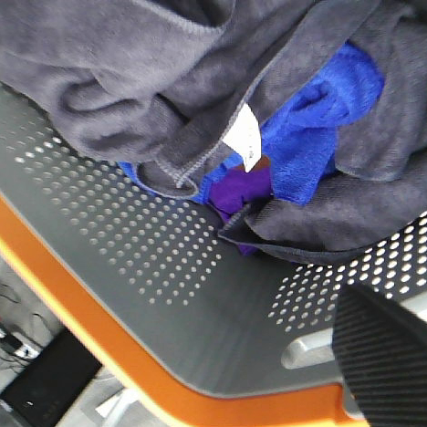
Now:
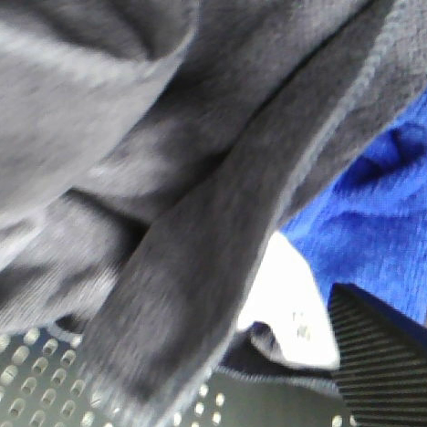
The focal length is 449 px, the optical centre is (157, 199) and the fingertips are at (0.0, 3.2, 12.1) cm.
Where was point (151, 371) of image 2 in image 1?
[184, 159]
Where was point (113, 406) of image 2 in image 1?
[165, 171]
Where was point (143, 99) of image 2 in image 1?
[206, 43]
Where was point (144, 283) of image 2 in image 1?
[190, 130]
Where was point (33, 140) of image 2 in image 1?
[160, 52]
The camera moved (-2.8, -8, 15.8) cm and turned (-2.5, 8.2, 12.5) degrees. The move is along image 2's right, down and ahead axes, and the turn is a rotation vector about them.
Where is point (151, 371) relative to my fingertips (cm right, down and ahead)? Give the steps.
In image 1: (184, 159)
Lens distortion: small
Without the rotation = (184, 159) rotated by (2.5, -8.2, -12.5) degrees = (109, 141)
Parallax in y = 141 - 371 = -230 px
Pixels from centre = 141 - 199 = -58 px
Depth = (focal length * move down - pixels from centre * move ahead) / parallax = (449 * (-8) - (-58) * 15.8) / (-230) = (-3592 - (-916.4)) / (-230) = -2675.6 / (-230) = 11.6 cm
Right of the camera = (x - centre x) * depth / focal length = (151 - 157) * 11.6 / 449 = -0.2 cm
Down from the camera = (y - centre y) * depth / focal length = (371 - 199) * 11.6 / 449 = 4.4 cm
From the fingertips = (right, down, depth) - fingertips = (-0.2, 4.4, 11.6) - (0.0, 3.2, 12.1) = (-0.2, 1.2, -0.5) cm
Would the fingertips close on that exact spot? maybe
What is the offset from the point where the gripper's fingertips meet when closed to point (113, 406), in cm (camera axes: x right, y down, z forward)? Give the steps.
In image 1: (165, 171)
Lens distortion: small
Without the rotation = (165, 171) rotated by (2.5, -8.2, -12.5) degrees = (92, 157)
Parallax in y = 157 - 406 = -249 px
Pixels from centre = 157 - 199 = -42 px
Depth = (focal length * move down - pixels from centre * move ahead) / parallax = (449 * (-8) - (-42) * 15.8) / (-249) = (-3592 - (-663.6)) / (-249) = -2928.4 / (-249) = 11.8 cm
Right of the camera = (x - centre x) * depth / focal length = (113 - 157) * 11.8 / 449 = -1.2 cm
Down from the camera = (y - centre y) * depth / focal length = (406 - 199) * 11.8 / 449 = 5.4 cm
From the fingertips = (right, down, depth) - fingertips = (-1.2, 5.4, 11.8) - (0.0, 3.2, 12.1) = (-1.2, 2.2, -0.3) cm
Would the fingertips close on that exact spot? no
